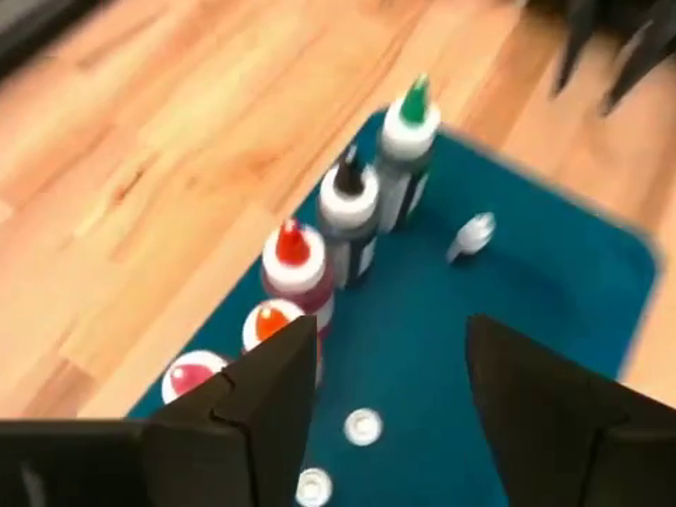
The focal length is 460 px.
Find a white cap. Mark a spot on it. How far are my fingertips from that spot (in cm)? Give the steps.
Where the fingertips would meet: at (395, 337), depth ≈ 11.0 cm
White cap: at (365, 421), depth ≈ 26.4 cm
Ahead = object depth − fingertip depth = 26.4 − 11.0 = 15.4 cm
Right of the fingertips ≈ -0.3 cm
Down from the fingertips ≈ 7.6 cm
Distance = √(ahead² + right² + down²) = √(15.4² + (-0.3)² + 7.6²) = 17.2 cm
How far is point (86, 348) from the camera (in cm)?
27.5
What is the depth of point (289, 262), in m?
0.19
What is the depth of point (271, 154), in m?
0.34
